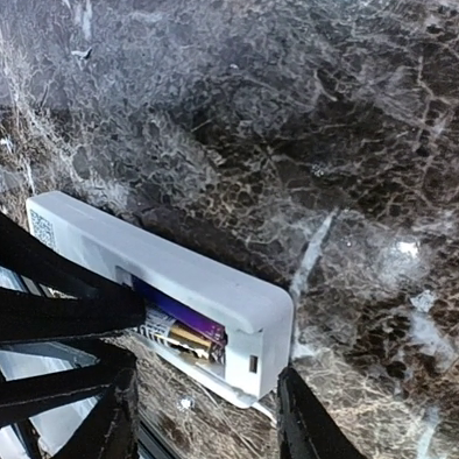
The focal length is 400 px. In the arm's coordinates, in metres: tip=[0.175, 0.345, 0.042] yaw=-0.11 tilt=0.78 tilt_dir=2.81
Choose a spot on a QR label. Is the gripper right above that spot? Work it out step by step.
QR label: at (42, 226)
Spot straight below the gripper: (241, 361)
Offset right in the picture ≈ -0.121 m
Offset up in the picture ≈ 0.006 m
Picture right, in the arm's axes = (cos(yaw), sin(yaw)) = (cos(-0.11), sin(-0.11)) = (0.994, -0.110)
Picture up, in the arm's axes = (-sin(yaw), cos(yaw)) = (0.110, 0.994)
Move = offset right × picture right + offset up × picture up = -0.121 × (0.994, -0.110) + 0.006 × (0.110, 0.994) = (-0.120, 0.019) m
Goal = tip + move = (0.175, 0.345) + (-0.120, 0.019) = (0.055, 0.364) m
Distance to move = √((-0.120)² + 0.019²) = 0.121 m
Lined up (within 0.02 m)? 0.121 ≥ 0.02, so no
